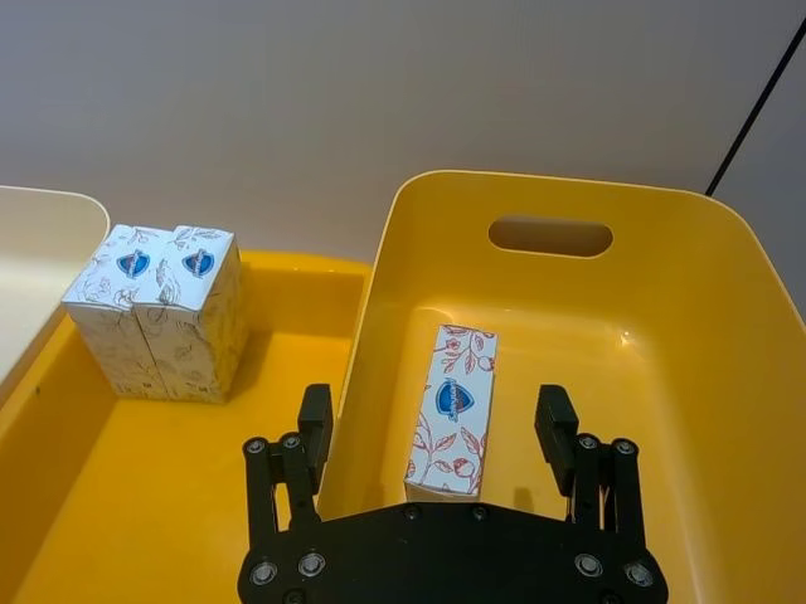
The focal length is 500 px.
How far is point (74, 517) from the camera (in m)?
0.275
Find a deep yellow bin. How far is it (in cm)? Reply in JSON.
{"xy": [670, 330], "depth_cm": 33.5}
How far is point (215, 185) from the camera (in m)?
0.353
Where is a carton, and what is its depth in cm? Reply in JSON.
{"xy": [102, 292], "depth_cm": 25.2}
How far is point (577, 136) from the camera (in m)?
0.285
